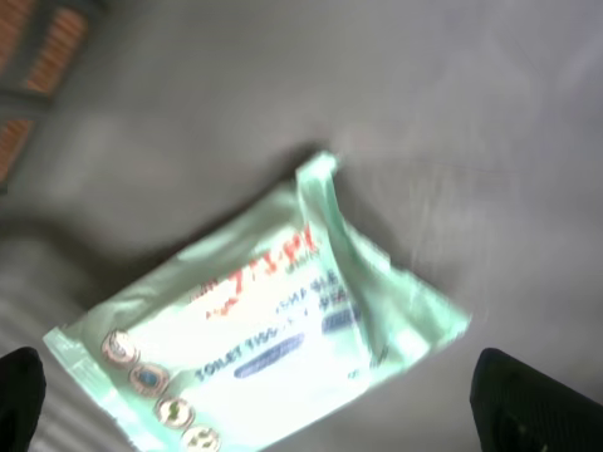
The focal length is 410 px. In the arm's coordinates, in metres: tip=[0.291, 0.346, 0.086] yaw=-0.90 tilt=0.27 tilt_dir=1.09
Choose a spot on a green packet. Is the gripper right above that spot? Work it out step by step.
Green packet: pixel (278, 319)
Spot straight below the gripper: (262, 298)
Offset right in the image ~ 0.005 m
Offset up in the image ~ -0.008 m
Image right, in the arm's axes = (cos(yaw), sin(yaw)) = (cos(-0.90), sin(-0.90)) = (0.622, -0.783)
Image up, in the arm's axes = (-sin(yaw), cos(yaw)) = (0.783, 0.622)
Move = offset right * image right + offset up * image up = 0.005 * (0.622, -0.783) + (-0.008) * (0.783, 0.622) = (-0.003, -0.009) m
Target = tip + move = (0.291, 0.346) + (-0.003, -0.009) = (0.288, 0.337) m
Length of the move = sqrt((-0.003)**2 + (-0.009)**2) = 0.009 m
Lined up (within 0.02 m)? 0.009 < 0.02, so yes
